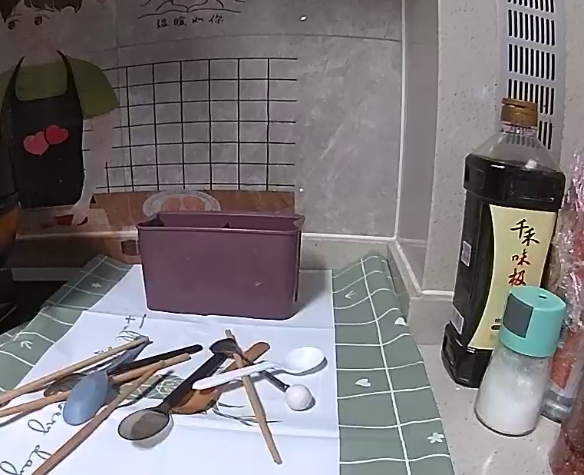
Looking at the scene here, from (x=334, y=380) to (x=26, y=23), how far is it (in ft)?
2.287

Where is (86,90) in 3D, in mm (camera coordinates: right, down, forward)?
(-301, -238, 652)

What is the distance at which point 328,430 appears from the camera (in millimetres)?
345

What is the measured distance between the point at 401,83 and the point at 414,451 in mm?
494

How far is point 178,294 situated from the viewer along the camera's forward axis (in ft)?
1.794

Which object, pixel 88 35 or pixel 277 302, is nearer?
pixel 277 302

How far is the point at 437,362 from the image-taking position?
1.521ft

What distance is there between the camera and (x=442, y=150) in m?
0.462

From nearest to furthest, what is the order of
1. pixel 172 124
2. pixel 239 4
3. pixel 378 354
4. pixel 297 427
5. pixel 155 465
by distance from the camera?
pixel 155 465
pixel 297 427
pixel 378 354
pixel 239 4
pixel 172 124

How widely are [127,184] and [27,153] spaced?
188 mm

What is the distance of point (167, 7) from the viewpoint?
0.615 m

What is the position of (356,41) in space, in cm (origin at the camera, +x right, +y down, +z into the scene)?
(9.2, -27.6, 62.0)

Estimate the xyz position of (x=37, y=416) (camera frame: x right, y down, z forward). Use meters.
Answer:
(-0.216, 0.144, 0.339)

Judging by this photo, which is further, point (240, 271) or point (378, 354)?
point (240, 271)

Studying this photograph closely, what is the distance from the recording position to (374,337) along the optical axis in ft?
1.644

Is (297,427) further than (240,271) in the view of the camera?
No

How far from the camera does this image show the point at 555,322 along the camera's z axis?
1.067 ft

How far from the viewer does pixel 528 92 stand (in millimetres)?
435

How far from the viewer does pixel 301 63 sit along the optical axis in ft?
2.077

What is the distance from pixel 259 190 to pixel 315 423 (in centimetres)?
40.1

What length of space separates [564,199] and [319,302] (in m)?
0.329

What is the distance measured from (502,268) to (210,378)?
0.275 metres

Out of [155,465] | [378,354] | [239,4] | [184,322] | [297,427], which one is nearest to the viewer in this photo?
[155,465]
